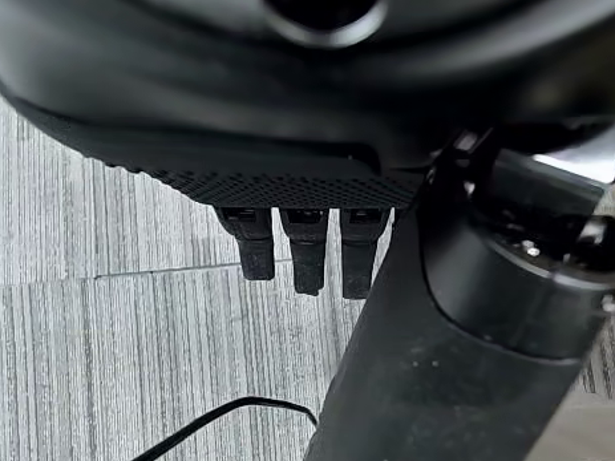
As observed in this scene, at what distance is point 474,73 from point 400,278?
0.032 metres

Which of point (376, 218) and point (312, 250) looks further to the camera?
point (312, 250)

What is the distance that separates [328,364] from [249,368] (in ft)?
0.363

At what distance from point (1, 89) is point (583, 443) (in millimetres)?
156

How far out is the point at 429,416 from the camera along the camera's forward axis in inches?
2.57

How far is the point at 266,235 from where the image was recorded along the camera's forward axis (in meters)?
0.136

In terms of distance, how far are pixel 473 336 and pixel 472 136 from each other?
2.9 centimetres

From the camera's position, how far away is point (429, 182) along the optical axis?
64mm

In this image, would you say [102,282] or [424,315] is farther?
[102,282]

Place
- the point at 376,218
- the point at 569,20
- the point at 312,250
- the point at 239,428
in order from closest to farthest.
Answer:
the point at 569,20, the point at 376,218, the point at 312,250, the point at 239,428

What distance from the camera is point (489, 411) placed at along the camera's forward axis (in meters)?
0.060

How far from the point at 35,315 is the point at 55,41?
2.205 ft

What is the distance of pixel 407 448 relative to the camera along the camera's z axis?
0.227ft

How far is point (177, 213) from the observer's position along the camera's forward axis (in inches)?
24.05

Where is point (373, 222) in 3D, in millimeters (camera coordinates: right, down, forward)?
(19, -2, 114)

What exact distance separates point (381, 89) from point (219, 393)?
0.567m

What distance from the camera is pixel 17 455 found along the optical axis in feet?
1.823

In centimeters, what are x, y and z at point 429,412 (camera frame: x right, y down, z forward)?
(2.1, 3.1, 6.5)

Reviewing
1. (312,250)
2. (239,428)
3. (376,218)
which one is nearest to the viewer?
(376,218)

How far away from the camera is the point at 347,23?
0.152ft

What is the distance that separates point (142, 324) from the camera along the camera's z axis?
58.1cm

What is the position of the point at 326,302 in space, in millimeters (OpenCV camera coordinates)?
(26, 100, 555)

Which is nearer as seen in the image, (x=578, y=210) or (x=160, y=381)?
(x=578, y=210)
